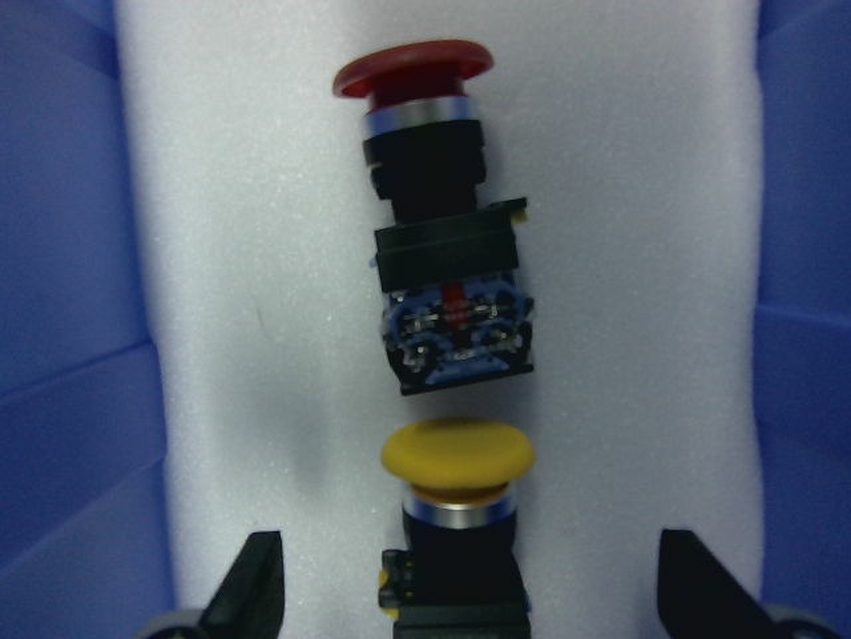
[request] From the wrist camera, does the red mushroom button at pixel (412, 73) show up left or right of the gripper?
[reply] Left
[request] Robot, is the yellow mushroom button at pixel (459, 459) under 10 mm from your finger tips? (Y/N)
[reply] N
